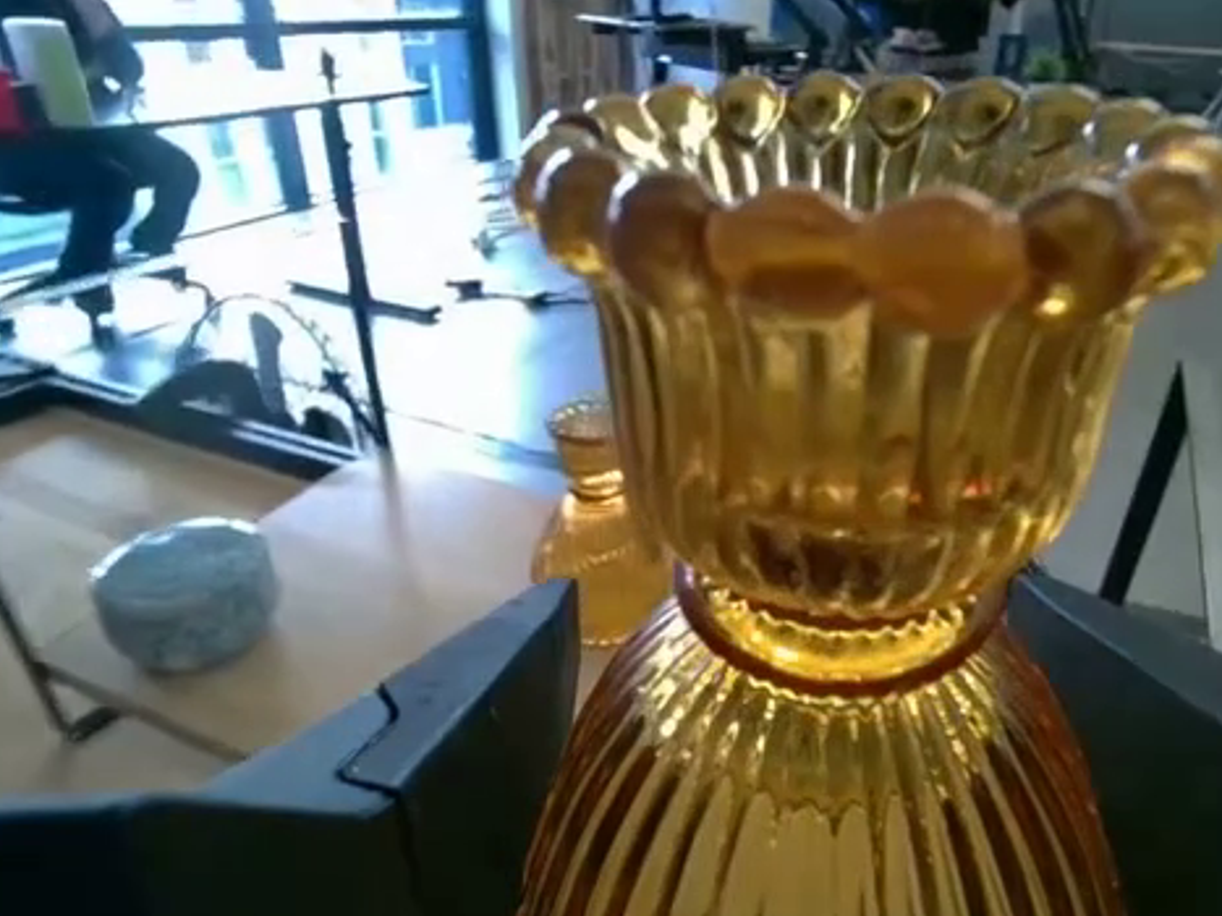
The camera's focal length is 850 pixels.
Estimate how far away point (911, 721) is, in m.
0.076
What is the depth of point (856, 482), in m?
0.065
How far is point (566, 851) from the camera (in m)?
0.079
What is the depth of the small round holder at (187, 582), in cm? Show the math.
Physical size: about 6.0 cm
Edges: (167, 528), (207, 667)
Size in pixels = sqrt((207 - 167)^2 + (667 - 528)^2) = 145 px
Depth = focal length * physical size / size in pixels = 850 * 6.0 / 145 = 35.2 cm
